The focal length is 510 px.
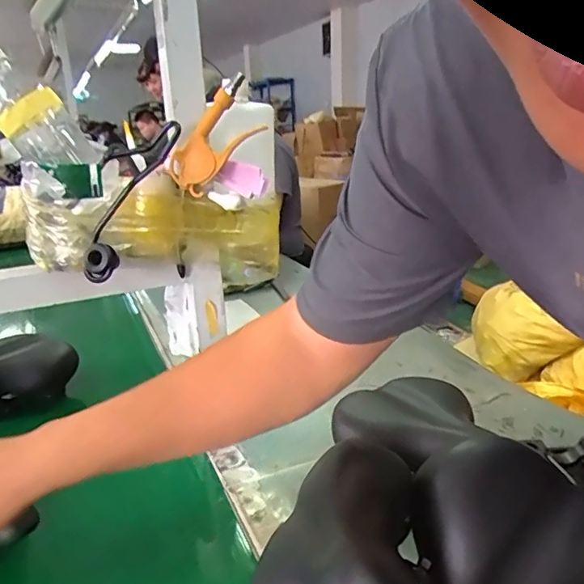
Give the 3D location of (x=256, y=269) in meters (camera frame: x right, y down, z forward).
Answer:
(-0.046, -0.029, 0.660)

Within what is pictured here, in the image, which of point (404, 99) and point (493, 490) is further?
point (493, 490)

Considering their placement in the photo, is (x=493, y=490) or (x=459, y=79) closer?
(x=459, y=79)

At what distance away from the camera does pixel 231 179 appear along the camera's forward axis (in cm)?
60.7

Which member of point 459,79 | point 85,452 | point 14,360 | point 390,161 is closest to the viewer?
point 459,79

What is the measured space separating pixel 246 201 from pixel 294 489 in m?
0.361

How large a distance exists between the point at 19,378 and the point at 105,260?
455 millimetres

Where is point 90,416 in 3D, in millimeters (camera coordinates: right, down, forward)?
(-161, 99, 409)

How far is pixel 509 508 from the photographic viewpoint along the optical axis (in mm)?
434

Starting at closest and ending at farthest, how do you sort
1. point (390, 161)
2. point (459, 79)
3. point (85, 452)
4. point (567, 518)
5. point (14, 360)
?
point (459, 79) → point (390, 161) → point (85, 452) → point (567, 518) → point (14, 360)

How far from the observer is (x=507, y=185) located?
27.6cm

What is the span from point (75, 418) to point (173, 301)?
29.7cm

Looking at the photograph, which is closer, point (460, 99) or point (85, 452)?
point (460, 99)

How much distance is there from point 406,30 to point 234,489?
1.852 ft

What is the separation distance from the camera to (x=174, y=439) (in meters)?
0.417

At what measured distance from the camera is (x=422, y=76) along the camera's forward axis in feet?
0.946

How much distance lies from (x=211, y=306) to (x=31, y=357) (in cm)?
42.0

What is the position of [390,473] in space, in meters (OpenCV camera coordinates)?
(0.083, 0.153, 0.434)

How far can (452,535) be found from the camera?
0.429 m

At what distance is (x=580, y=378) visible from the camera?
1.398m

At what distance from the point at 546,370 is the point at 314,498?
126.7 cm

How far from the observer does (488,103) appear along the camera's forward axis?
0.271 metres

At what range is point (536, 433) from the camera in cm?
74.3
